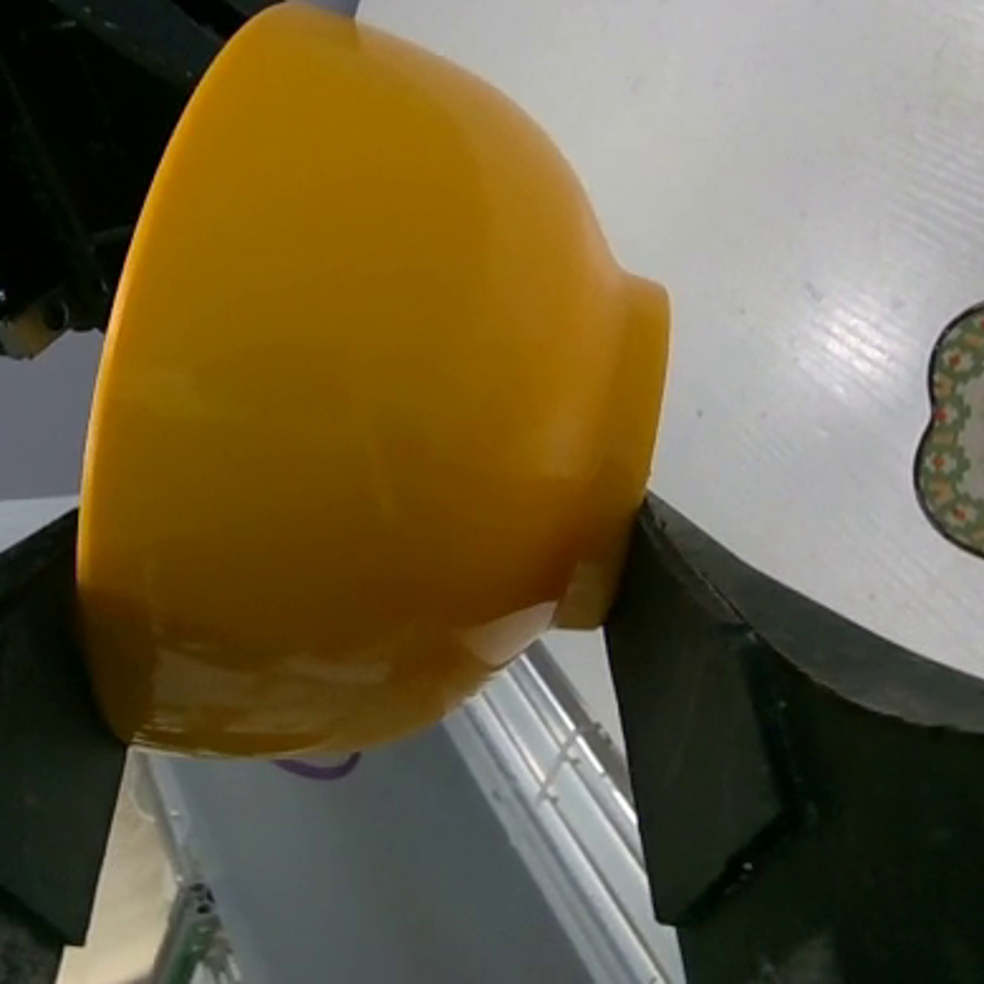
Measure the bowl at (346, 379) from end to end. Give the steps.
True span ≈ 9.0 cm
Edges: (308, 752), (446, 61)
Span in the image = √((446 - 308)² + (752 - 61)²) = 705 px
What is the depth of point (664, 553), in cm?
10.9
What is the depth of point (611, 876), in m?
0.485
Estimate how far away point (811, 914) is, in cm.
6.8
